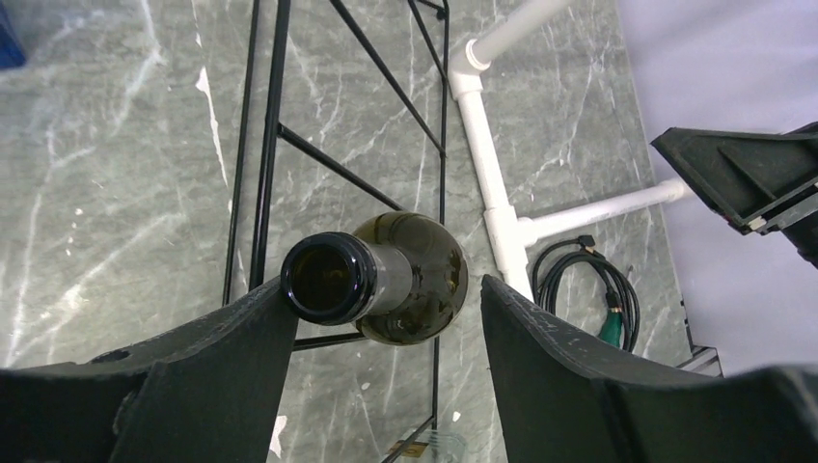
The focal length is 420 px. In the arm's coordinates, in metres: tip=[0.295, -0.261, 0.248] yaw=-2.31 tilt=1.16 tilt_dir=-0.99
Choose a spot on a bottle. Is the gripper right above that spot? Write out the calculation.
Bottle: pixel (379, 279)
Spot straight below the gripper: (390, 282)
Offset right in the image ≈ -0.018 m
Offset up in the image ≈ -0.003 m
Image right, in the arm's axes = (cos(yaw), sin(yaw)) = (cos(-2.31), sin(-2.31)) = (-0.674, -0.739)
Image up, in the arm's axes = (-sin(yaw), cos(yaw)) = (0.739, -0.674)
Move = offset right × image right + offset up × image up = -0.018 × (-0.674, -0.739) + (-0.003) × (0.739, -0.674) = (0.010, 0.015) m
Target = tip + move = (0.295, -0.261) + (0.010, 0.015) = (0.305, -0.246) m
Distance to move = √(0.010² + 0.015²) = 0.018 m
Lined up (within 0.02 m)? 0.018 < 0.02, so yes
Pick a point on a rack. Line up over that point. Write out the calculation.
Rack: pixel (277, 130)
Spot straight below the gripper: (390, 282)
Offset right in the image ≈ -0.039 m
Offset up in the image ≈ 0.059 m
Image right, in the arm's axes = (cos(yaw), sin(yaw)) = (cos(-2.31), sin(-2.31)) = (-0.674, -0.739)
Image up, in the arm's axes = (-sin(yaw), cos(yaw)) = (0.739, -0.674)
Move = offset right × image right + offset up × image up = -0.039 × (-0.674, -0.739) + 0.059 × (0.739, -0.674) = (0.070, -0.011) m
Target = tip + move = (0.295, -0.261) + (0.070, -0.011) = (0.365, -0.272) m
Distance to move = √(0.070² + (-0.011)²) = 0.071 m
Lined up before the move (within 0.02 m)? 0.071 ≥ 0.02, so no
